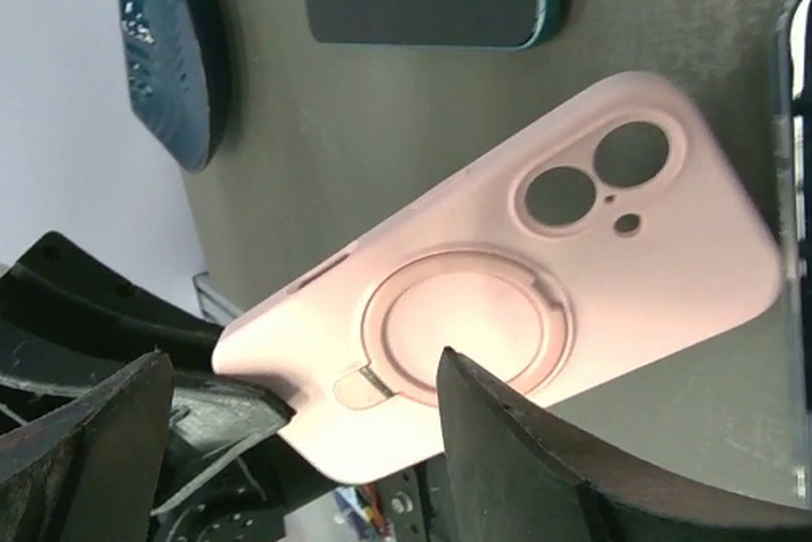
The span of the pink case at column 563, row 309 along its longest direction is 14.7 cm.
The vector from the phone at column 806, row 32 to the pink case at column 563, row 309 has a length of 7.7 cm.
